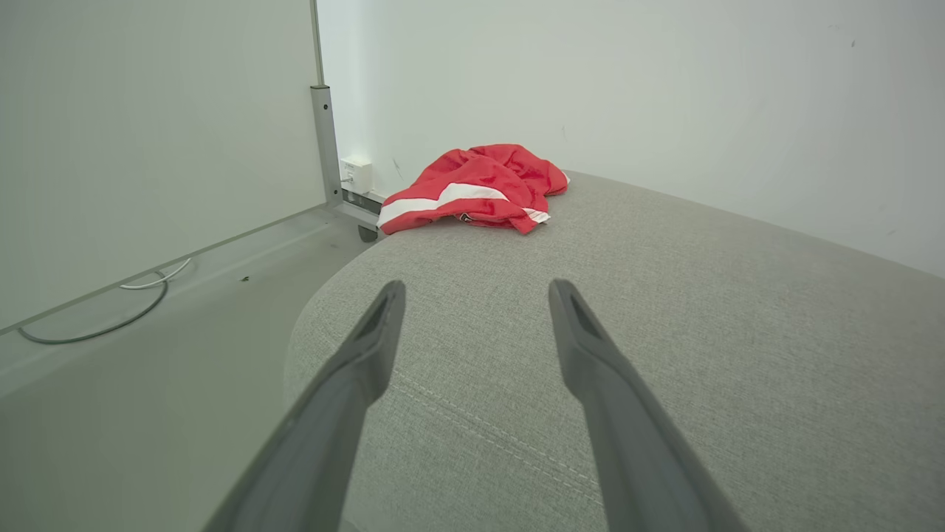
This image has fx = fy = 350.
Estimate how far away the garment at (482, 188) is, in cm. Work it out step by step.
Actual span ≈ 20.7 cm
Edges: (405, 189), (566, 188)
Apparent span = √((566 - 405)² + (189 - 188)²) = 161 px
Depth = focal length · actual span / apparent span = 350 · 20.7 / 161 = 45.0 cm
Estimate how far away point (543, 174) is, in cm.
46.5
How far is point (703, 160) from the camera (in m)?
0.62
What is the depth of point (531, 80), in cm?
71.5
